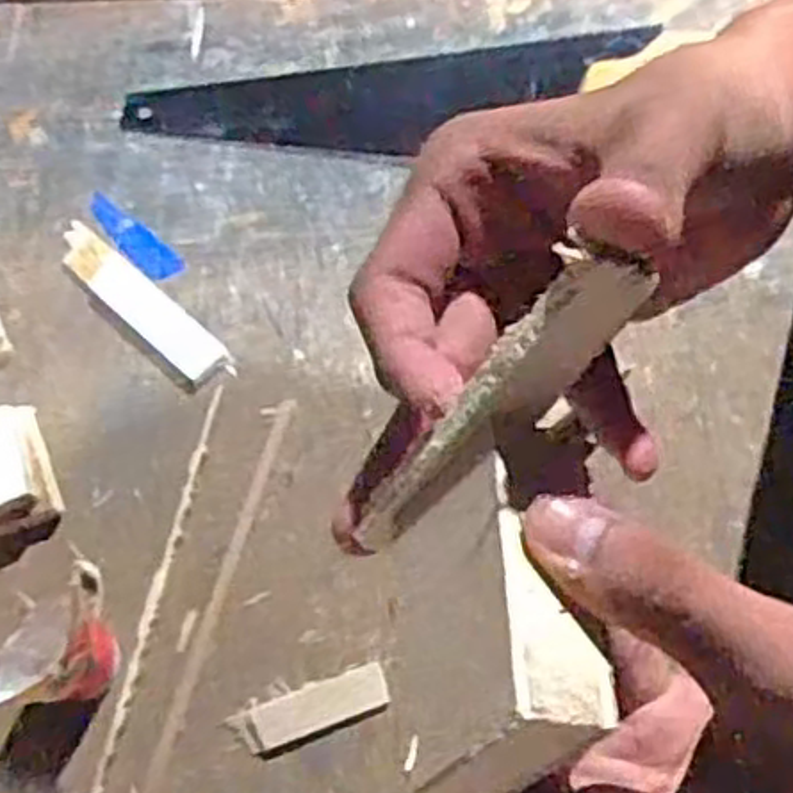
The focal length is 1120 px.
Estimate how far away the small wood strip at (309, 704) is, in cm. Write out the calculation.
Endpoints: (240, 737), (387, 679)
Actual size ≈ 8.8 cm
Apparent size = √((387 − 240)² + (737 − 679)²) = 158 px
Distance from the camera = focal length × actual size / apparent size = 1120 × 8.8 / 158 = 62.4 cm
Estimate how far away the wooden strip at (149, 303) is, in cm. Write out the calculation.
Endpoints: (63, 234), (219, 374)
Actual size ≈ 13.0 cm
Apparent size = √((219 − 63)² + (374 − 234)²) = 210 px
Distance from the camera = focal length × actual size / apparent size = 1120 × 13.0 / 210 = 69.3 cm
